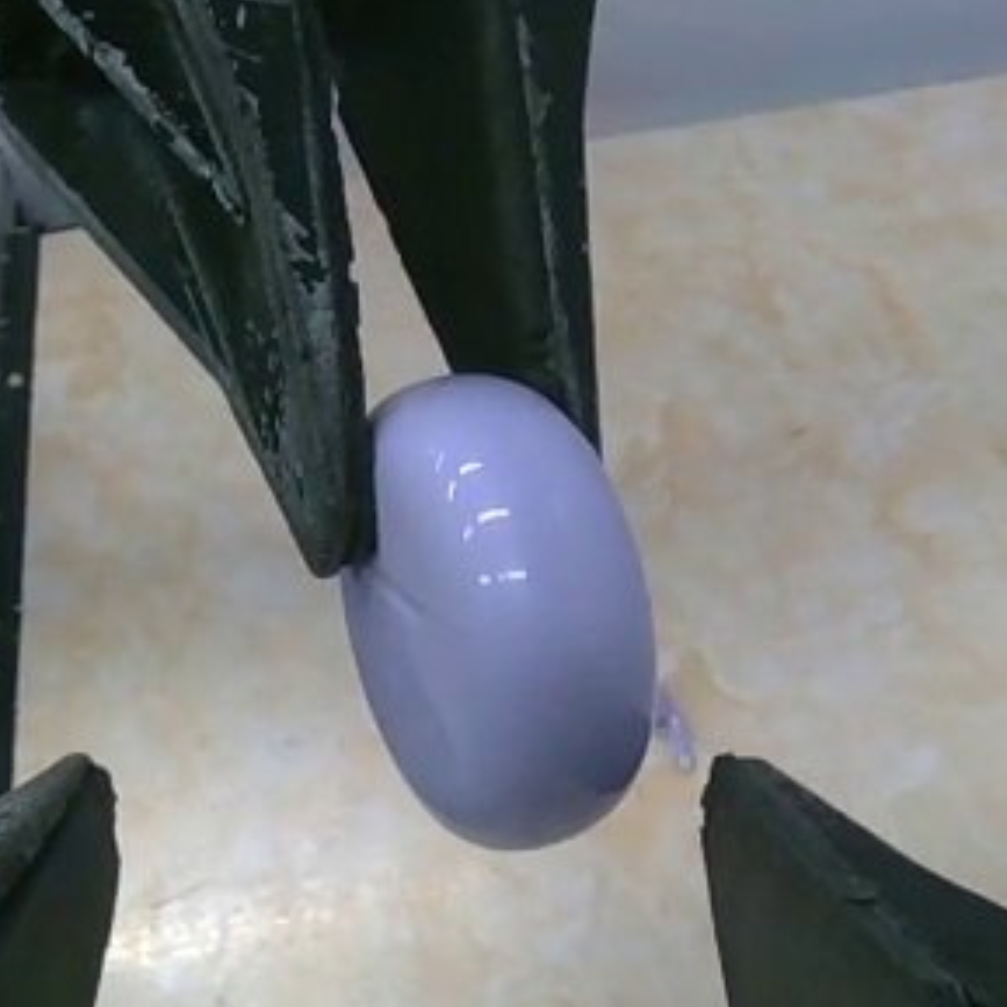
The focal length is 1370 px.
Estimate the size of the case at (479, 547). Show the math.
Actual size: about 4.7 cm
Opposite edges: (432, 382), (563, 841)
Apparent size = sqrt((563 - 432)^2 + (841 - 382)^2) = 477 px
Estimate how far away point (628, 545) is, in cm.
12.6
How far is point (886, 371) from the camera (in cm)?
56.6
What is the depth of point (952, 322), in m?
0.580
